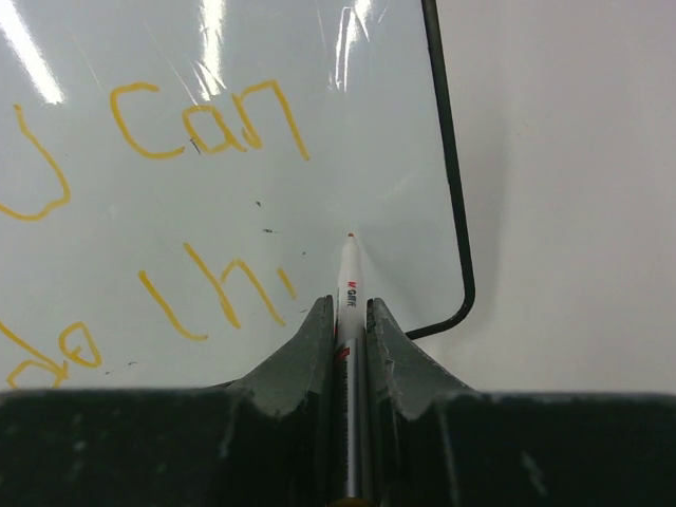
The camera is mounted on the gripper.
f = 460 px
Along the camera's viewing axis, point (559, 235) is 29.6 cm out.
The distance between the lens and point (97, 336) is 23.2 cm.
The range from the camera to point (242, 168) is 20.2 cm.
